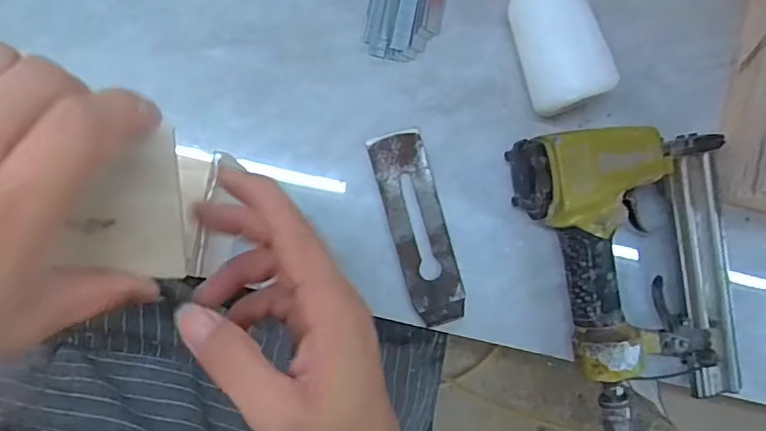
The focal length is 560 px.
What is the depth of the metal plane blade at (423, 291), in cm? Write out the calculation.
Endpoints: (390, 133), (444, 324)
True size ≈ 15.9 cm
Apparent size = √((444 − 390)² + (324 − 133)²) = 198 px
Distance from the camera = focal length × true size / apparent size = 560 × 15.9 / 198 = 45.0 cm
